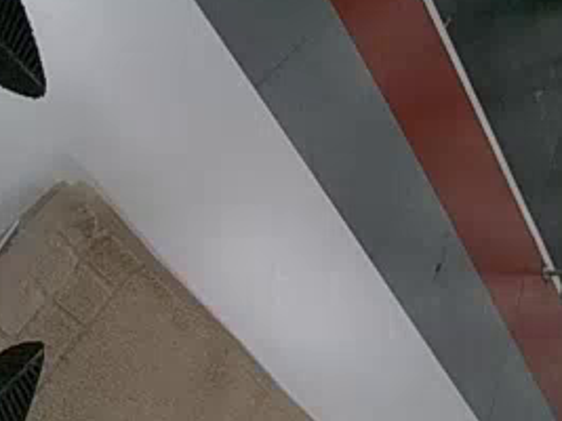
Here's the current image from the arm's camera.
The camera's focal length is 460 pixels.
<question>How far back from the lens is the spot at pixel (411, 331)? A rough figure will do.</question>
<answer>The depth is 2 feet.</answer>
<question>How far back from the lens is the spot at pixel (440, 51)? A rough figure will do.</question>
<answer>The depth is 9 feet.</answer>
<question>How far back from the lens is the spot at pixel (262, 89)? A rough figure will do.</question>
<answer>The depth is 5 feet.</answer>
